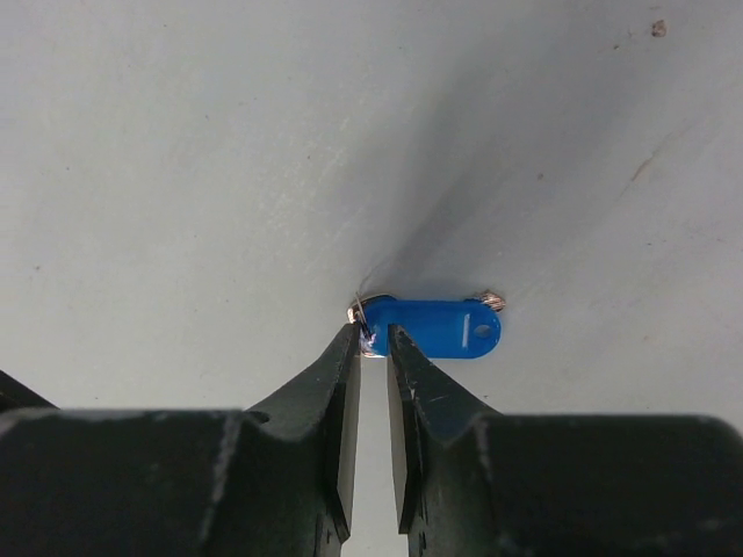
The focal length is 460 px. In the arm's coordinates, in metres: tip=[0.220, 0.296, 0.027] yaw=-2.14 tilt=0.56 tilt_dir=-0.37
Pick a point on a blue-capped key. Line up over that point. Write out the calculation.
Blue-capped key: pixel (447, 330)
Spot straight below the gripper: (377, 320)
Offset right in the picture: about 0.024 m
Offset up in the picture: about -0.002 m
Picture right, in the arm's axes = (cos(yaw), sin(yaw)) = (cos(-2.14), sin(-2.14)) = (-0.539, -0.842)
Picture up, in the arm's axes = (-sin(yaw), cos(yaw)) = (0.842, -0.539)
Move = offset right * picture right + offset up * picture up = 0.024 * (-0.539, -0.842) + (-0.002) * (0.842, -0.539) = (-0.015, -0.019) m
Goal = tip + move = (0.220, 0.296) + (-0.015, -0.019) = (0.205, 0.277) m
Length of the move = sqrt((-0.015)^2 + (-0.019)^2) = 0.024 m
Already lined up (within 0.02 m)? 0.024 >= 0.02, so no
